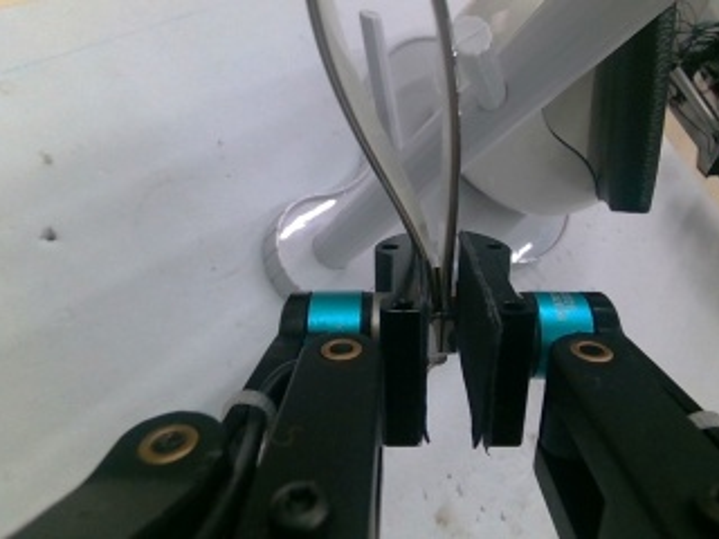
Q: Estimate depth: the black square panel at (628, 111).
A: approximately 188 millimeters
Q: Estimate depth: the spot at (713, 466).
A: approximately 50 millimeters
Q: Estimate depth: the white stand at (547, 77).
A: approximately 119 millimeters
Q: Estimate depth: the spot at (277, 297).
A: approximately 227 millimeters
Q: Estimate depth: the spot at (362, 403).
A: approximately 63 millimeters
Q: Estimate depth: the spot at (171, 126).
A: approximately 232 millimeters
